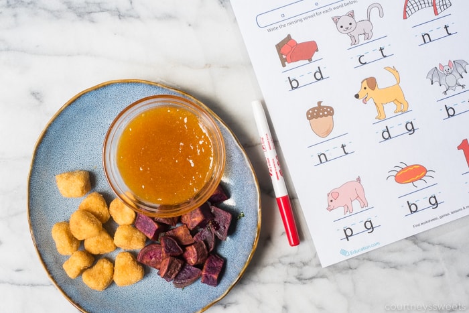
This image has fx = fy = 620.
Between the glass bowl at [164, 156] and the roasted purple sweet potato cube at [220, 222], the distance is eighty millimetres.
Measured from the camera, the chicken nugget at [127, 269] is five hundred sixty-two millimetres away.
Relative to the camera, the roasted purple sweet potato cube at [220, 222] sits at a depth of five hundred sixty-four millimetres.
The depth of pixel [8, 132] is five hundred ninety-one millimetres.
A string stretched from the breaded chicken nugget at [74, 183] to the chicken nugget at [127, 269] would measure ninety-one millimetres.
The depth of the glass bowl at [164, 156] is five hundred forty-four millimetres.
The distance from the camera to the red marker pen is five hundred seventy-six millimetres.
